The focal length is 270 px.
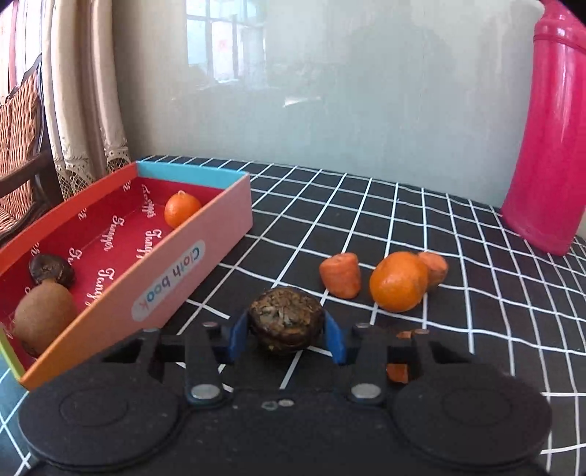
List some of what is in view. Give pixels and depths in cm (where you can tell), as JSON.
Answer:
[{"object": "dark wrinkled fruit", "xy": [51, 270]}, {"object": "dark brown fruit", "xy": [286, 326], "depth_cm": 12.3}, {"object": "larger mandarin", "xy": [398, 281], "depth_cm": 15.7}, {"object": "table", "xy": [458, 293], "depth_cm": 18.7}, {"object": "shallow red-lined cardboard box", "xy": [176, 278], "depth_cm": 16.8}, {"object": "black grid-patterned tablecloth", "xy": [403, 220], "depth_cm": 27.6}]

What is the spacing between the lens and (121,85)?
46.6 centimetres

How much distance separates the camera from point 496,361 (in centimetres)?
13.3

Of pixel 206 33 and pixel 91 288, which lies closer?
pixel 91 288

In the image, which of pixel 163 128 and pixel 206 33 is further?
pixel 163 128

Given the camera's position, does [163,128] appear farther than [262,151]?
Yes

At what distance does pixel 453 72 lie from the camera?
263mm

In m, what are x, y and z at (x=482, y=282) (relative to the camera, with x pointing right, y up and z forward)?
(0.172, -0.029, 0.195)

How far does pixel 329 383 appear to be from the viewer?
13.8 centimetres

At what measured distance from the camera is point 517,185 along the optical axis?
0.256 meters

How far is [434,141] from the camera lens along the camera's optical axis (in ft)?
1.091

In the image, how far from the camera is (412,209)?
294 mm

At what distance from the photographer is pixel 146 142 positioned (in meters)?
0.534

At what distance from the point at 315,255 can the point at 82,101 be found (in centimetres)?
59.6

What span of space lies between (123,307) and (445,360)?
150mm

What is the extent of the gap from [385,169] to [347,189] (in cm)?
10.5

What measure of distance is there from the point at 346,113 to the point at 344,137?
0.037 m

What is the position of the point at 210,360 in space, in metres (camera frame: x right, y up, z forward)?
(-0.021, -0.031, 0.069)
